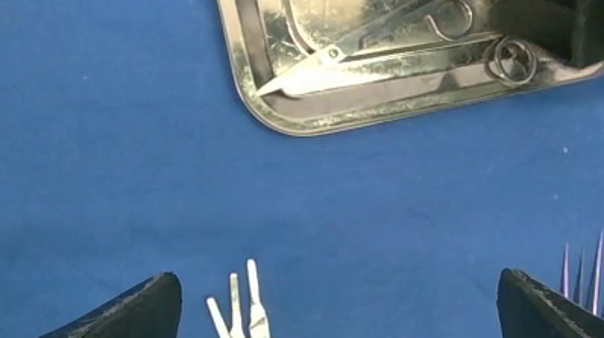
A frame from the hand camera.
Is the cloth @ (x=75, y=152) leftward or rightward of the gripper?
Left.
Along the gripper's pointing direction, how far is the fingertip plane from the cloth, in m?
0.113 m.
